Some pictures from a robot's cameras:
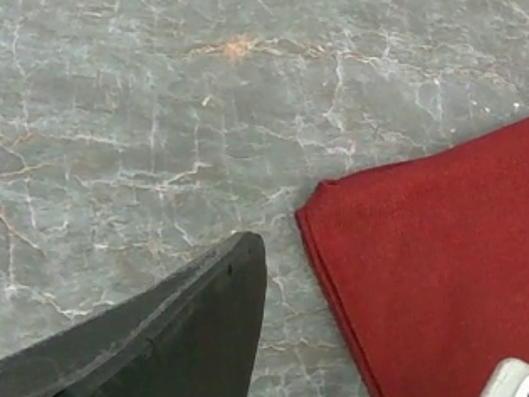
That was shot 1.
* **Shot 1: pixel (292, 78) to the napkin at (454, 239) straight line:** 13.3 cm
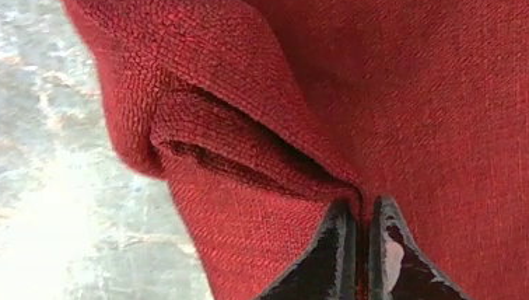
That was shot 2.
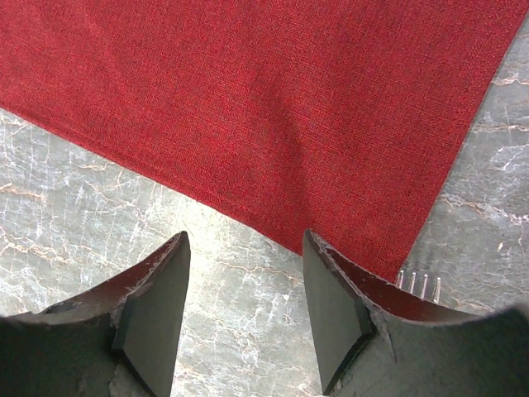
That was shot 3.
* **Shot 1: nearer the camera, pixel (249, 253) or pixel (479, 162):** pixel (249, 253)
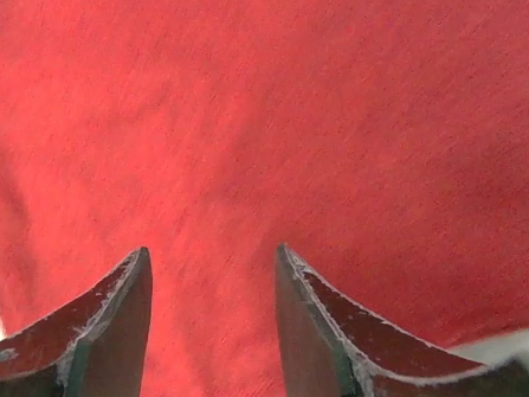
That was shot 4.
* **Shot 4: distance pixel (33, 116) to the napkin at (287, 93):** 11.7 cm
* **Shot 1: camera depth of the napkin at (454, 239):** 42.1 cm
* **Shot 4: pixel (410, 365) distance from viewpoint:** 7.0 cm
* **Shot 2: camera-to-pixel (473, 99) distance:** 16.3 cm
